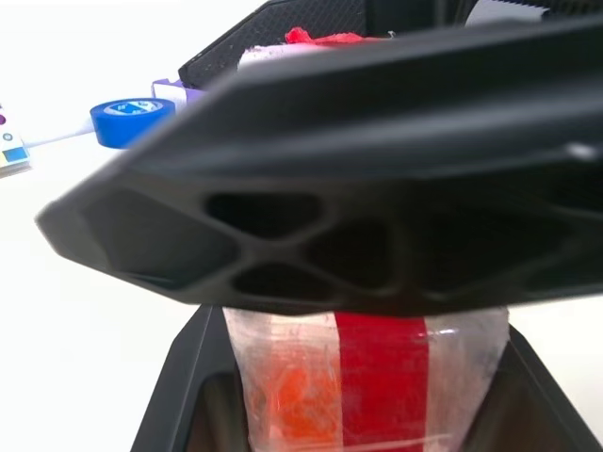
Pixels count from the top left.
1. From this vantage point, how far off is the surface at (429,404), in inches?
About 2.4 inches from the camera.
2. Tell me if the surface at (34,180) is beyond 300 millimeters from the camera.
yes
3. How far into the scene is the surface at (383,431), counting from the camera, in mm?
It's roughly 61 millimeters from the lens.
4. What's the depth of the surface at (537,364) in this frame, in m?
Its depth is about 0.062 meters.
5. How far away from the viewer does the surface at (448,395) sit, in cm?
Around 6.0 centimeters.
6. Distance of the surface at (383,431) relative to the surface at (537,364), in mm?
About 28 millimeters.
